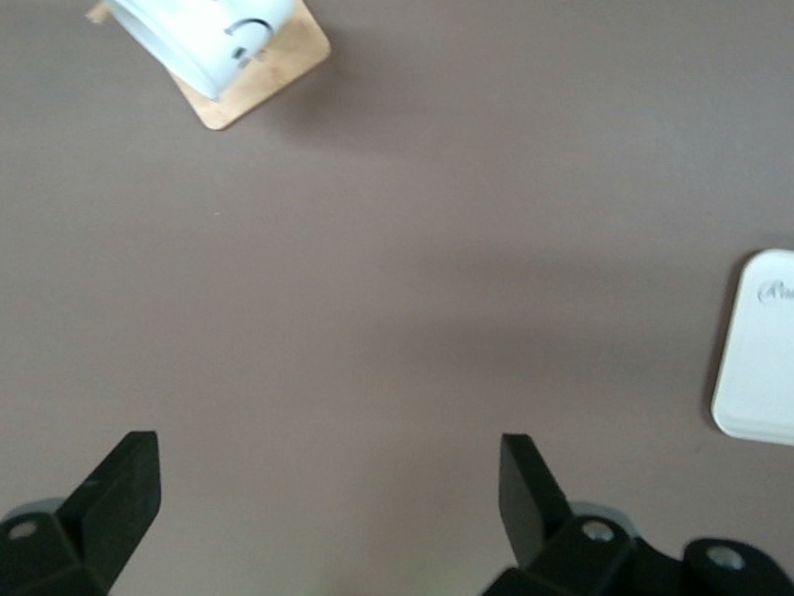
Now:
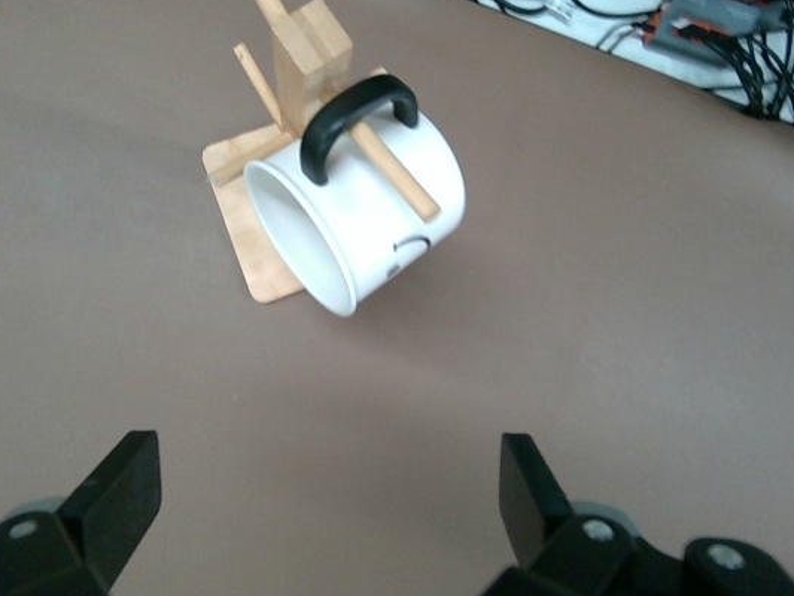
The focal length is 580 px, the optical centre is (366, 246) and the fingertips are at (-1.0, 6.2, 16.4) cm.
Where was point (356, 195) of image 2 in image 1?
out of view
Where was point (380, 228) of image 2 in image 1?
[207, 19]
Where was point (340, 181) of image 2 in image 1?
out of view
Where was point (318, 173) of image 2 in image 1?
out of view
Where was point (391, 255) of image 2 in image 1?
[229, 40]
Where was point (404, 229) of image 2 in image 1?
[229, 16]
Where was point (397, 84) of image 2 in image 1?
out of view
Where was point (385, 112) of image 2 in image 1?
out of view
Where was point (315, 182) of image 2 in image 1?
out of view
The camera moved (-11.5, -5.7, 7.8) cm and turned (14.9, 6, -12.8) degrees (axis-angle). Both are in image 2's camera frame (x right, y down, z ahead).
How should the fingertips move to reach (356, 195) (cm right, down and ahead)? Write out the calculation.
In image 1: out of view, so can't triangulate
Depth ≈ 27.3 cm
Right of the camera = (x - centre x) × depth / focal length = (356 - 366) × 27.3 / 580 = -0.5 cm
Down from the camera = (y - centre y) × depth / focal length = (195 - 246) × 27.3 / 580 = -2.4 cm
From the fingertips = (right, down, depth) - fingertips = (-0.5, -2.4, 27.3) - (-1.0, 6.2, 16.4) = (0.5, -8.6, 10.9) cm
Between the fingers? no
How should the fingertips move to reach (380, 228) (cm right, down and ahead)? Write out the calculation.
In image 1: (207, 19)
Lens distortion: small
Without the rotation = (207, 19) rotated by (-14.9, -6, 12.8) degrees = (190, 141)
Parallax in x = 190 - 380 = -190 px
Pixels from centre = 190 - 366 = -176 px
Depth = (focal length × move right - pixels from centre × move ahead) / parallax = (580 × (-11.5) - (-176) × 7.8) / (-190) = (-6670 - (-1372.8)) / (-190) = -5297.2 / (-190) = 27.9 cm
Right of the camera = (x - centre x) × depth / focal length = (380 - 366) × 27.9 / 580 = 0.7 cm
Down from the camera = (y - centre y) × depth / focal length = (228 - 246) × 27.9 / 580 = -0.9 cm
From the fingertips = (right, down, depth) - fingertips = (0.7, -0.9, 27.9) - (-1.0, 6.2, 16.4) = (1.7, -7.1, 11.5) cm
Between the fingers? no
